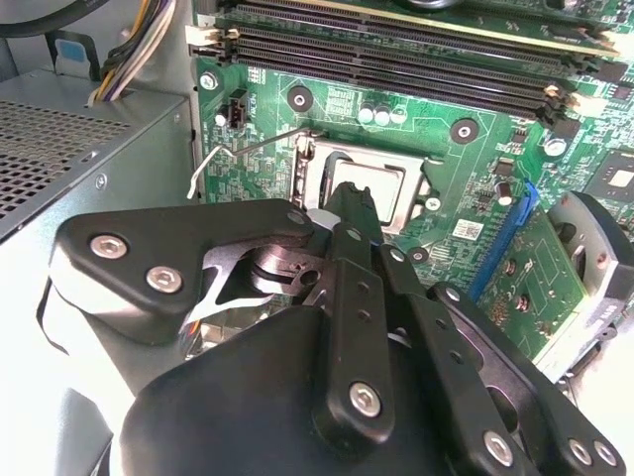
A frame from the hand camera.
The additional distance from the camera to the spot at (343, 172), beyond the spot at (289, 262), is 7.8 centimetres.
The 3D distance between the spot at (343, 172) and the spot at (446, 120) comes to 5.2 centimetres.
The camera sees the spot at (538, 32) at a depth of 12.5 centimetres.
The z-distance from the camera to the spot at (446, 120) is 17.2 centimetres.
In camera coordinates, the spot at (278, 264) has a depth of 11.2 centimetres.
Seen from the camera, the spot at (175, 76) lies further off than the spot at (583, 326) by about 5.9 centimetres.
